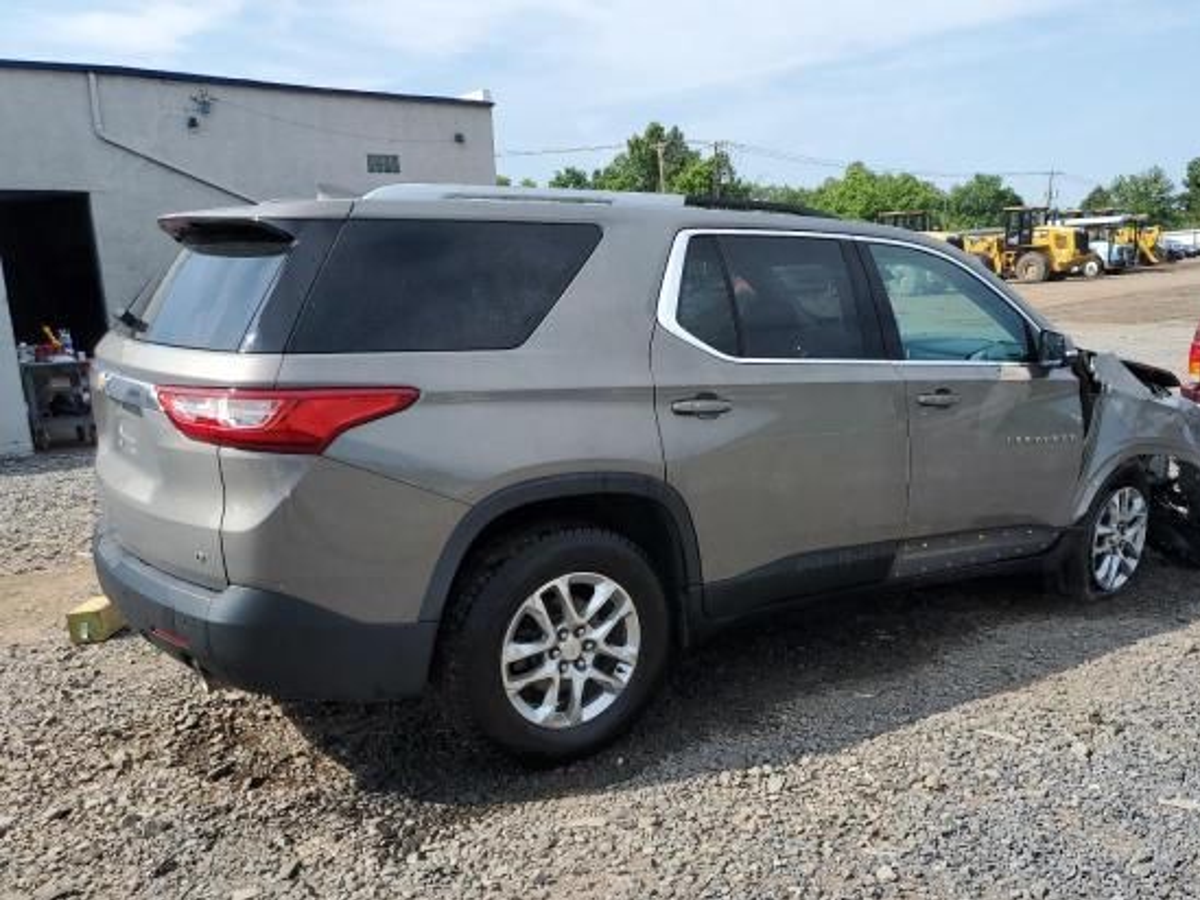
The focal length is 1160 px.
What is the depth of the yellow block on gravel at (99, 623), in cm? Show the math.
Edge pixels: (68, 634), (117, 610)
Actual size: about 23.7 cm
Size in the image = sqrt((117 - 68)^2 + (634 - 610)^2) = 55 px
Distance from the camera = focal length * actual size / size in the image = 1160 * 23.7 / 55 = 499.9 cm
